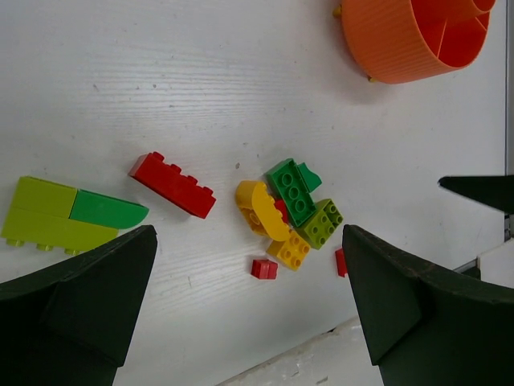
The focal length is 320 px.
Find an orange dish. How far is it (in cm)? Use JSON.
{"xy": [385, 44], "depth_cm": 30.2}
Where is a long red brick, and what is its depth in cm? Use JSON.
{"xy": [173, 183], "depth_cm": 23.6}
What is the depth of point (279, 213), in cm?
29.1
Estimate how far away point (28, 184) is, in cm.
18.9
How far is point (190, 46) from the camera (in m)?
0.27
